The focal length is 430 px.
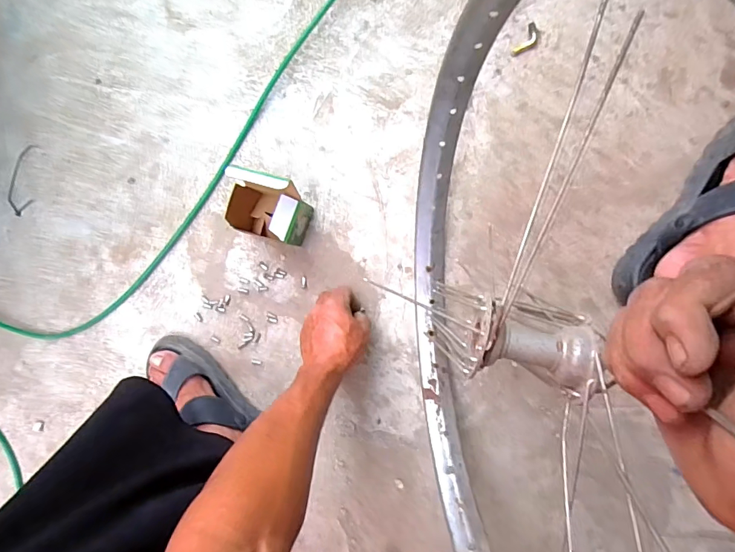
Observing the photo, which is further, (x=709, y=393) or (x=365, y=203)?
(x=365, y=203)

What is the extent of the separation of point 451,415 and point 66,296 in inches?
26.33

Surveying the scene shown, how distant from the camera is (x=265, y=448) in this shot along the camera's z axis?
1.147ft

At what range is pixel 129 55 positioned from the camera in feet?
2.214

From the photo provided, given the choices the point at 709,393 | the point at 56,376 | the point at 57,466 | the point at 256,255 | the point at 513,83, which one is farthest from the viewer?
the point at 56,376

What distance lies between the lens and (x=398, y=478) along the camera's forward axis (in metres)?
0.638

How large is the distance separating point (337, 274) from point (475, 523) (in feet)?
1.129

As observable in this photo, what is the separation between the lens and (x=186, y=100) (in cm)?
65.8

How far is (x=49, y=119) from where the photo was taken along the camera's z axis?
0.712m

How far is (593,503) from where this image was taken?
0.631m

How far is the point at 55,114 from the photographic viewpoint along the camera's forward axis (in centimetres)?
71.0

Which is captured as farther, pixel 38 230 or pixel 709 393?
pixel 38 230

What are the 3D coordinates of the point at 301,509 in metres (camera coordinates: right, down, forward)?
(-0.057, 0.198, 0.365)

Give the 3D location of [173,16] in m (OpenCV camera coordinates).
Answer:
(-0.309, -0.413, 0.661)

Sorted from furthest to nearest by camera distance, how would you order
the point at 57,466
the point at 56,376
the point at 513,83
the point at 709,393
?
the point at 56,376 > the point at 513,83 > the point at 57,466 > the point at 709,393

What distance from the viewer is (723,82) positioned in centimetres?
56.9

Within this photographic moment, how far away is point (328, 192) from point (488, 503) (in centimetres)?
49.1

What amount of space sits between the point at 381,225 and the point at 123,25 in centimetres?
54.3

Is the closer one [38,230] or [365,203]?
[365,203]

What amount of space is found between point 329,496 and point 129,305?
44.0 centimetres

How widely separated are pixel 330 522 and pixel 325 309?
1.118ft

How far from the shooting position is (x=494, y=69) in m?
0.591

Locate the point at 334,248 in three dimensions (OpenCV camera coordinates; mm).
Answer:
(-49, -40, 630)
